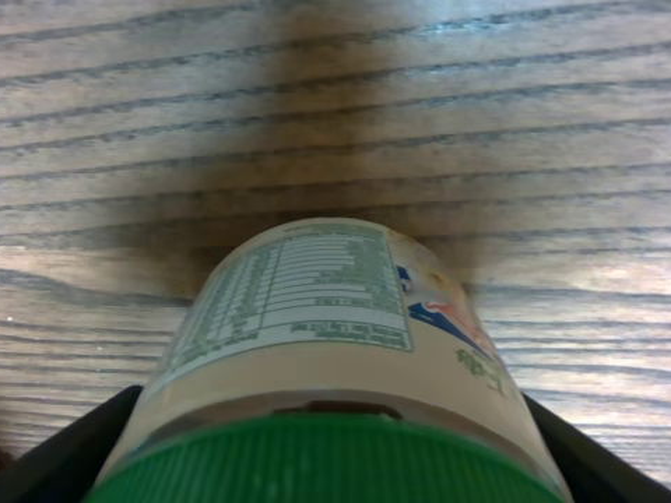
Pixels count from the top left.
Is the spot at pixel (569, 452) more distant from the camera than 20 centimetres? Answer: No
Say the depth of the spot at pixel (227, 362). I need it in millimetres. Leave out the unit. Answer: 64
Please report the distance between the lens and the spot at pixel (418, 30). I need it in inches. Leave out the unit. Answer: 3.4
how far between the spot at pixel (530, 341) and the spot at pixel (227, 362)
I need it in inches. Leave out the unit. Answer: 3.3
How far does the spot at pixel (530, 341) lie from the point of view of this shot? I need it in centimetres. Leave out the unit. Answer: 11.6
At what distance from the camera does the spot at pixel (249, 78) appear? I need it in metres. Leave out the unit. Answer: 0.091
